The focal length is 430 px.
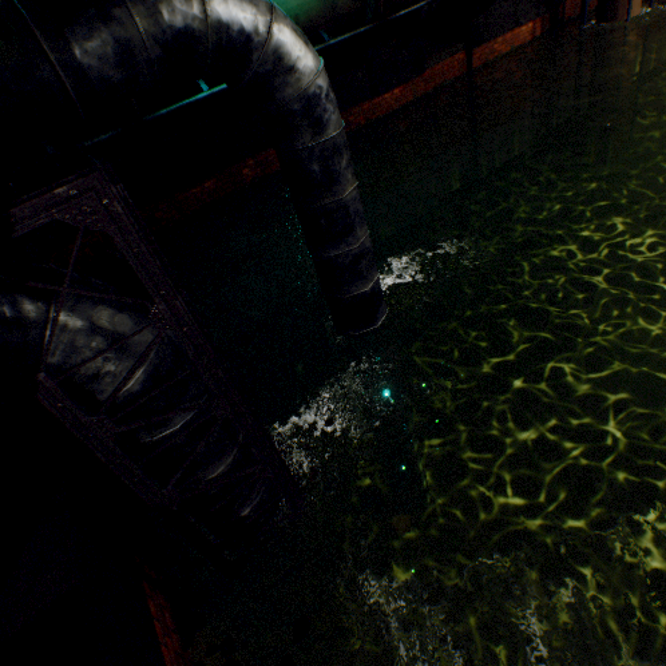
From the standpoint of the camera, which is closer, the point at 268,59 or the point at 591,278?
the point at 268,59

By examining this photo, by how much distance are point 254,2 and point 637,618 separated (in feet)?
24.2

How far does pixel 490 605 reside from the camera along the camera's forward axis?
5979 millimetres

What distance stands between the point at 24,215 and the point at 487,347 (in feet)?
29.8

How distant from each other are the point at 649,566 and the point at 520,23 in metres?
12.4

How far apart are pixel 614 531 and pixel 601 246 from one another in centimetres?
742

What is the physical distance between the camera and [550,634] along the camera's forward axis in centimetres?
551

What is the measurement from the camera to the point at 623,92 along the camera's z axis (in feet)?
38.5

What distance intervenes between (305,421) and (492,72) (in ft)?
34.1

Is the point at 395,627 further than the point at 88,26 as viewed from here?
Yes

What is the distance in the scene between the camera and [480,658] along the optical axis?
5.50 m

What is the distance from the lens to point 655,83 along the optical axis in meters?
15.4

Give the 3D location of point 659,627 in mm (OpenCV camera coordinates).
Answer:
(3756, 3362, 5209)

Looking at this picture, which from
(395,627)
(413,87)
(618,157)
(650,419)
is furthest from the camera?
(618,157)

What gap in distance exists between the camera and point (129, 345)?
207 cm

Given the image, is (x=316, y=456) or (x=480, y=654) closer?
(x=480, y=654)

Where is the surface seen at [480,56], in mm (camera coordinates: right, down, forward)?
(3858, -7227, 10741)

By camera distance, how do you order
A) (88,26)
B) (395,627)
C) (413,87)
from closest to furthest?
(88,26) → (395,627) → (413,87)

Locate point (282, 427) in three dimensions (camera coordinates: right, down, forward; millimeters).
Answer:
(-1020, 1882, 8834)

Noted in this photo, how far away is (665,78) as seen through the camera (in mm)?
15549

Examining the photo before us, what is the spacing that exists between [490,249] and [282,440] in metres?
7.36

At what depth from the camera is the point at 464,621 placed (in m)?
5.82

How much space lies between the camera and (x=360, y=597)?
459cm
